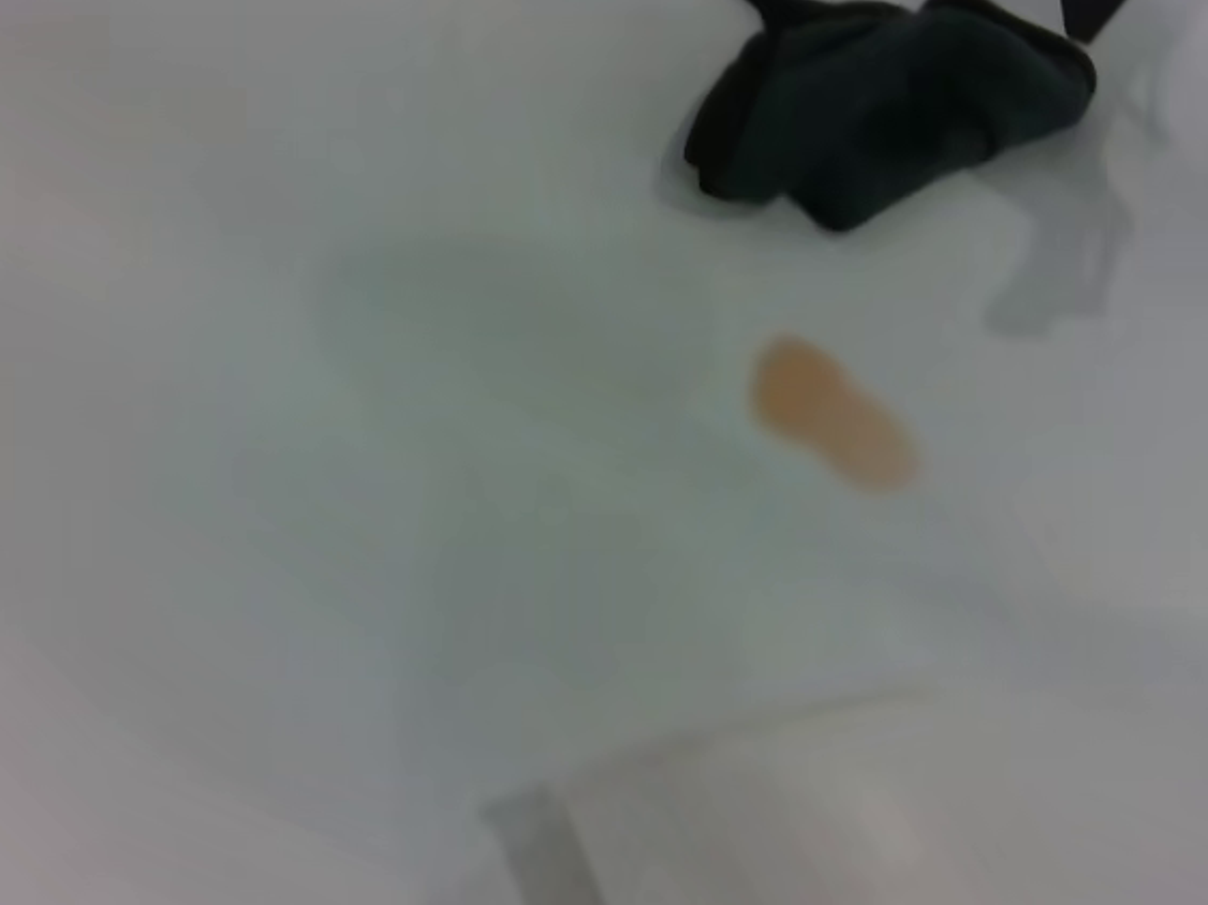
<question>Okay, and how long is the stain seen at (809,402)?</question>
<answer>around 5 cm</answer>
